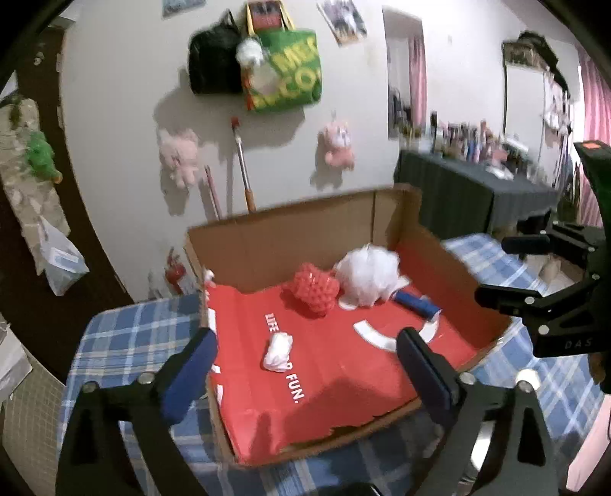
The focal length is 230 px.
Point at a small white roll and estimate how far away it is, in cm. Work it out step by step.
Location: (278, 352)
Opposite edges: (266, 349), (289, 354)
Size in pixels = √((289 - 266)² + (354 - 349)²) = 24 px
Real size ≈ 2.9 cm
Distance = focal length · real size / size in pixels = 230 · 2.9 / 24 = 27.8 cm
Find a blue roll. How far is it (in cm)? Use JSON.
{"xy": [416, 304], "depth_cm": 32.0}
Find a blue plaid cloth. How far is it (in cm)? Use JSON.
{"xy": [126, 343], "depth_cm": 29.7}
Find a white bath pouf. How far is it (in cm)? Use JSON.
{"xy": [367, 272], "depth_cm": 32.2}
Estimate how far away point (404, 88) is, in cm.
97.2
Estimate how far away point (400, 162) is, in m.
1.235
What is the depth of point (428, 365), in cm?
7.7
